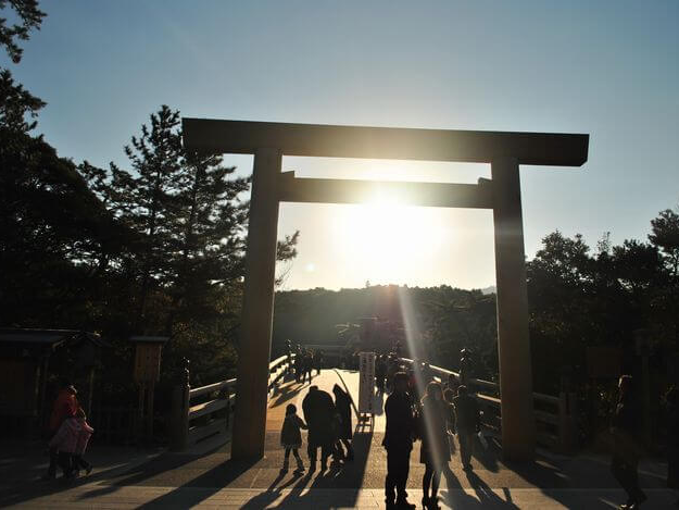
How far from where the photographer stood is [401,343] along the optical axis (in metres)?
37.0

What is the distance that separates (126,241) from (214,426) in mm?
9110

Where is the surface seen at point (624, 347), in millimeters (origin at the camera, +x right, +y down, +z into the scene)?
(9364, 3034, 15184)

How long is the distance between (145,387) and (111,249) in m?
9.06

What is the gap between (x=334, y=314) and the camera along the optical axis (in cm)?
5929

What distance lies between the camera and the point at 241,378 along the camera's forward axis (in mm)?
8543

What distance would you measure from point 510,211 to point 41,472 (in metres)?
9.31

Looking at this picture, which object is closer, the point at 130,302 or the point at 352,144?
the point at 352,144

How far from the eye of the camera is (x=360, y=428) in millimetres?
12608

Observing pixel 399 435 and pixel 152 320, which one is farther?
pixel 152 320

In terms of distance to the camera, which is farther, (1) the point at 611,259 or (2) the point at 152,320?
(1) the point at 611,259

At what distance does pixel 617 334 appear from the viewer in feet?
58.5

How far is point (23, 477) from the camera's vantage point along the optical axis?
7.25 m

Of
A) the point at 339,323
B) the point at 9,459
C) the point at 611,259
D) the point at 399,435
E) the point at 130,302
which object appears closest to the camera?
the point at 399,435

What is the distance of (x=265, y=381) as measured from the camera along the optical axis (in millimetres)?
8579

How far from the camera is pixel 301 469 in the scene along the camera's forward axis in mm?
7955

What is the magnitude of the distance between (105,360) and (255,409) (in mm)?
11397

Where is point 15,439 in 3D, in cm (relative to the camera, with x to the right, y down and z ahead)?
(-698, 398, 1032)

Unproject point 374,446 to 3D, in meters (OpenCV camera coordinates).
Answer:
(0.77, 4.21, 10.32)

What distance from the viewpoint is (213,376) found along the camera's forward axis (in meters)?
16.0

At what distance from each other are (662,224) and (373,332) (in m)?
23.7

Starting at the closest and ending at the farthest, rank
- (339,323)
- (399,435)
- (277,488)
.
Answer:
(399,435) < (277,488) < (339,323)

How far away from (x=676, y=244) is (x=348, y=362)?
24.9 metres
